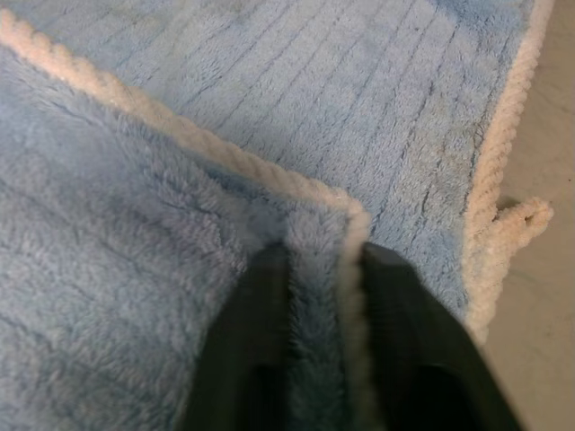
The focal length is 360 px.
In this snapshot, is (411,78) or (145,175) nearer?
(145,175)

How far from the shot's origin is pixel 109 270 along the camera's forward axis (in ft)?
0.281

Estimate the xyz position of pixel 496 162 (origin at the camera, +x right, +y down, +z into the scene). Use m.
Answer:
(0.082, -0.022, 0.139)

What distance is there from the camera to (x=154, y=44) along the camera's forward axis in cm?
13.3

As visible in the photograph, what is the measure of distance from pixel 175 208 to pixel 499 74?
0.518 feet

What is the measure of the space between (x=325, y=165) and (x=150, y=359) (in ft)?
0.252

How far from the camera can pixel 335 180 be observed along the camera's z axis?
0.379ft

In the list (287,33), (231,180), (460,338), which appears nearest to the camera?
(460,338)

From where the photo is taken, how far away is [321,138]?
126 millimetres

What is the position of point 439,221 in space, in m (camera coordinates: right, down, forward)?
(0.050, 0.001, 0.116)

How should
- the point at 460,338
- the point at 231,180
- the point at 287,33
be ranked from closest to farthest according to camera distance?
1. the point at 460,338
2. the point at 231,180
3. the point at 287,33

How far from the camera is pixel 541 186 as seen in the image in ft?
0.405

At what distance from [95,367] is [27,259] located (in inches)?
1.23

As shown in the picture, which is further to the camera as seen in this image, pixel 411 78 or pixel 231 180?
pixel 411 78

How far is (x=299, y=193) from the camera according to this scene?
4.26 inches

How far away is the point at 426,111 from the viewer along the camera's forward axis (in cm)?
14.2

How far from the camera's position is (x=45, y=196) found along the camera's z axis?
0.297ft

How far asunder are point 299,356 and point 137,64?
0.371 feet

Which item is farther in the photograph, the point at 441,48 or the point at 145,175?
the point at 441,48

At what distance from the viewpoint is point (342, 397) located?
0.078 meters

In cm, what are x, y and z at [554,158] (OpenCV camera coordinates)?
(10.0, -2.2, 13.1)

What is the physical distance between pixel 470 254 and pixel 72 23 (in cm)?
16.1

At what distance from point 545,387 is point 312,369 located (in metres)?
0.077
